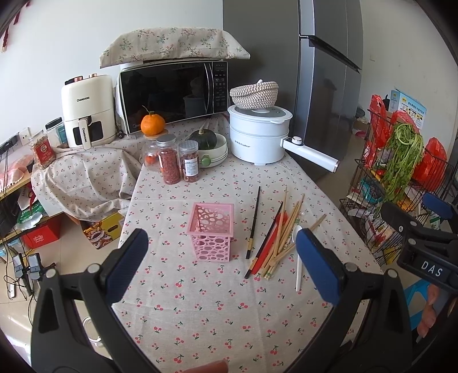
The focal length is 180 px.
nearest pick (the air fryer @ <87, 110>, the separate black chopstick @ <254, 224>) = separate black chopstick
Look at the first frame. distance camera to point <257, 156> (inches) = 23.2
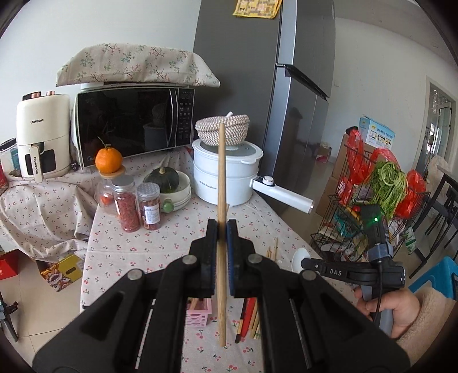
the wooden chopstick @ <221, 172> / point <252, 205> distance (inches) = 18.4
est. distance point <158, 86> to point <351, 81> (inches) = 110.8
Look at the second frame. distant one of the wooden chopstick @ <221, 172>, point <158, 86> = point <158, 86>
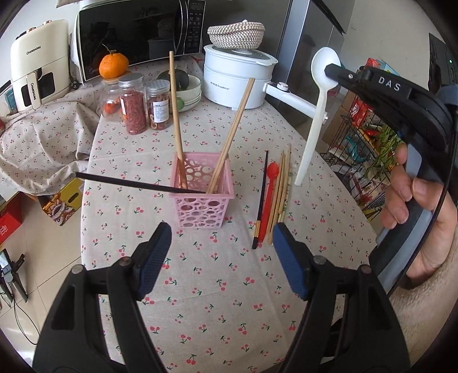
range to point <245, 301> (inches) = 8.2
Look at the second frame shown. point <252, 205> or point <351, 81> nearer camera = point <252, 205>
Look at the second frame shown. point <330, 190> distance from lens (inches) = 39.8
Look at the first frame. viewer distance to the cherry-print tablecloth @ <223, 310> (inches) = 9.6
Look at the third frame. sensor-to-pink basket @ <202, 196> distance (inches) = 7.7
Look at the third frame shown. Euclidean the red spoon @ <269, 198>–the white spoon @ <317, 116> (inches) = 7.8
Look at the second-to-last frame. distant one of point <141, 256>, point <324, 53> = point <324, 53>
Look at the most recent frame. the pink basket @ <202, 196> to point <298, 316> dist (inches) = 9.2
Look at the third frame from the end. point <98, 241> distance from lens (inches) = 24.3
